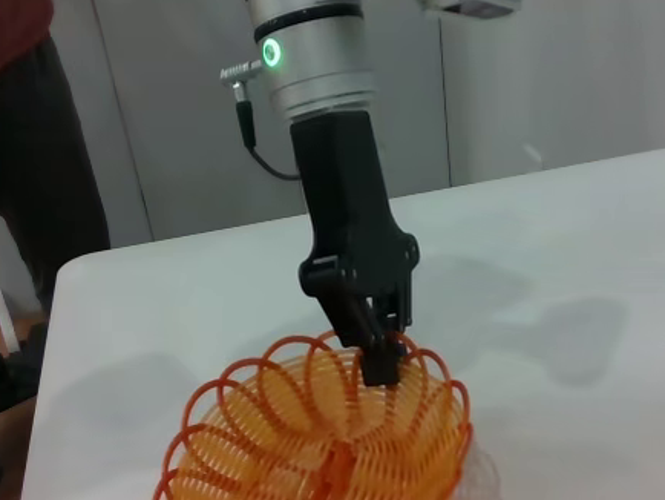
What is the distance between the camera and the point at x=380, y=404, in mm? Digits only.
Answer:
484
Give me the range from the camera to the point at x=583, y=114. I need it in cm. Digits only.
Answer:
129.4
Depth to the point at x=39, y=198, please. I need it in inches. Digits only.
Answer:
60.1
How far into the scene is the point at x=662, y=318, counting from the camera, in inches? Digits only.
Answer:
23.5
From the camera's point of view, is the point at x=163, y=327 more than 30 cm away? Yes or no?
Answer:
Yes.
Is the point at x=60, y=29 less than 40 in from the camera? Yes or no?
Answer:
No.
